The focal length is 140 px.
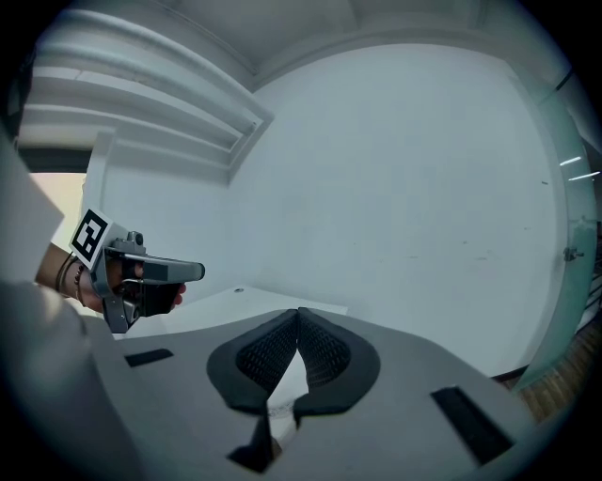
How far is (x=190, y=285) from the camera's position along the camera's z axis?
82.8 cm

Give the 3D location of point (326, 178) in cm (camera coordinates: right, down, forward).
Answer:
(13.9, -32.7, 72.3)

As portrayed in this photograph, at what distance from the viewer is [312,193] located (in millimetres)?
769

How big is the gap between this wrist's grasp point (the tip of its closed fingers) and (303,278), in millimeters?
752

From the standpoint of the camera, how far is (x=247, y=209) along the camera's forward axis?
1015 mm

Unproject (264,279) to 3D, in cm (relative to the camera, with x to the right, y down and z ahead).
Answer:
(-26.0, 29.3, 98.4)

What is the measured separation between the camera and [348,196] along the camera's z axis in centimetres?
68.0

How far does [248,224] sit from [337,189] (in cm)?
67.4

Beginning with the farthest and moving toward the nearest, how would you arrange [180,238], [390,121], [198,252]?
[198,252] > [180,238] > [390,121]

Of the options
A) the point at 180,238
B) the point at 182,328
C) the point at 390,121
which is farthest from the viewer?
the point at 180,238

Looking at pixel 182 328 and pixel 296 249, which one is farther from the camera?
pixel 296 249

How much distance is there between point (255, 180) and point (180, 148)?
638 mm

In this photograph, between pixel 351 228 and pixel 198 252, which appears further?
pixel 198 252

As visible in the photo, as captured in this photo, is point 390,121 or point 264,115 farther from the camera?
point 264,115

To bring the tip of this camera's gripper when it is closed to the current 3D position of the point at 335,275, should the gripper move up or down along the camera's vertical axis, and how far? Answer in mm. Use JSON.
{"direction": "down", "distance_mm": 146}

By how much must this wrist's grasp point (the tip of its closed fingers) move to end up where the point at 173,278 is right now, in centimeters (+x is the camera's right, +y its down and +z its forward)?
(-14.9, -0.4, 3.0)

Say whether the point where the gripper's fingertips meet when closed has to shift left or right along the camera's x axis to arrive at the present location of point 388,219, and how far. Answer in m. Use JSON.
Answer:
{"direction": "right", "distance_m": 0.417}

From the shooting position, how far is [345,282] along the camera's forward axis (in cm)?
71.5

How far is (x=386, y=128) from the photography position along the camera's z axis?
55.0 centimetres

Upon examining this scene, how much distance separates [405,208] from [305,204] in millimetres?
516

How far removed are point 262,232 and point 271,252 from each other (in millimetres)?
150

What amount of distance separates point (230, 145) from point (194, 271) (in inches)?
55.26

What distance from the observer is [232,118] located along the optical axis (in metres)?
0.818

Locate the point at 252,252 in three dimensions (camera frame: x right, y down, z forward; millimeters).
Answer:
(-359, 100, 1020)

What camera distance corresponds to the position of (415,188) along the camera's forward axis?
528mm

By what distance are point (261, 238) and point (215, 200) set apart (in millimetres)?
521

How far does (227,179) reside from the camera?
3.688 feet
